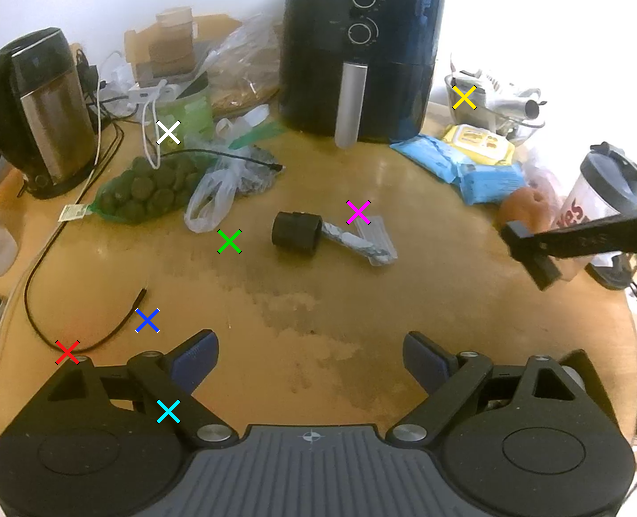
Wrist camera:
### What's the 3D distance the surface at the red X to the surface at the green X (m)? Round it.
0.23

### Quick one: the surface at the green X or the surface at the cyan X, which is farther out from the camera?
surface at the green X

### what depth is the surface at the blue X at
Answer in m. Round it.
0.30

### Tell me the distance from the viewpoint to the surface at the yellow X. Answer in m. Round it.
0.50

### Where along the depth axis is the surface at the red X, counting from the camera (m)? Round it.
0.26

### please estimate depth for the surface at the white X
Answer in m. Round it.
0.44

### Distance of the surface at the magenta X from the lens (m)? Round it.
0.42

